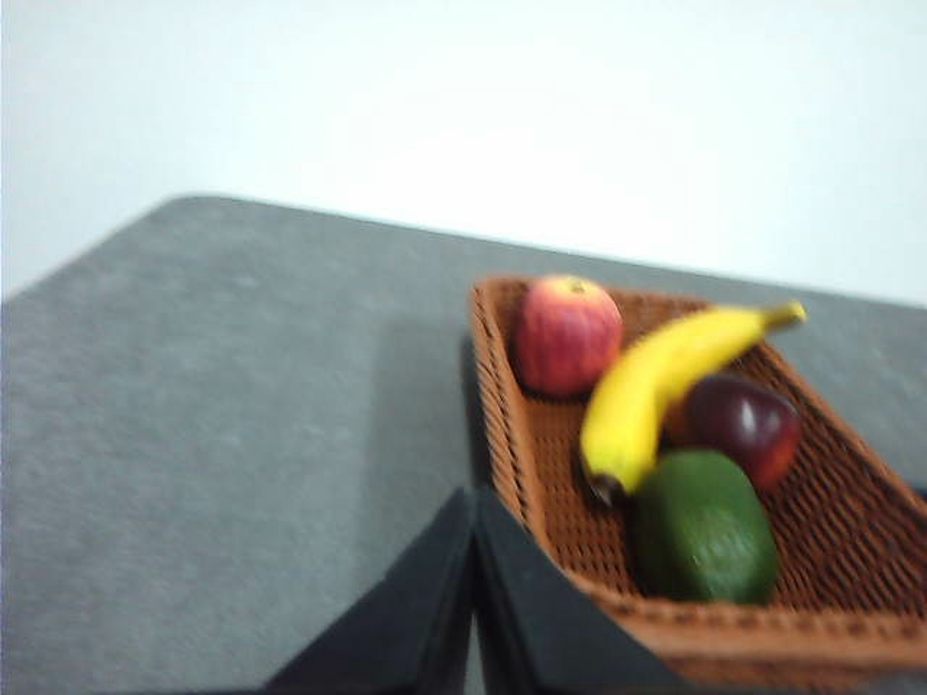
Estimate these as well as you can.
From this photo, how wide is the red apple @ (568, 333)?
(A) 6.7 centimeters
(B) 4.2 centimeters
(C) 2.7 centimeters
A
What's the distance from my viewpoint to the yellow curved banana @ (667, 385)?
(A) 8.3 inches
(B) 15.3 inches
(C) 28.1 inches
B
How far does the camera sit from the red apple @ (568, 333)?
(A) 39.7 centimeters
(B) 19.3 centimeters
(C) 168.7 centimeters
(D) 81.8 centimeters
A
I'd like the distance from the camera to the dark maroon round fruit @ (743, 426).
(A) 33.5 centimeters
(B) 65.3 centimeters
A
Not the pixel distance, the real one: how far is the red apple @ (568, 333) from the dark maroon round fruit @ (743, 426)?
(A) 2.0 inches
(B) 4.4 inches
B
